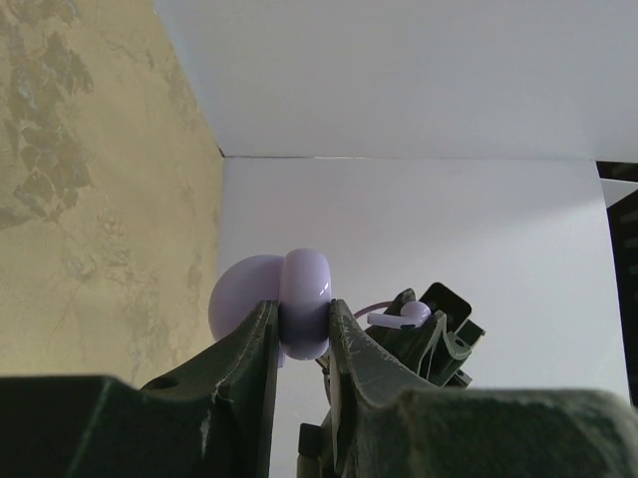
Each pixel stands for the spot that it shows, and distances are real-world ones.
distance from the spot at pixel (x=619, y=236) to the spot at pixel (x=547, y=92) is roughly 2013 mm
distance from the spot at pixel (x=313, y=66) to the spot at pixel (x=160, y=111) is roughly 263 mm
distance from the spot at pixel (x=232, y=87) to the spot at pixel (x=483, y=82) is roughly 444 mm
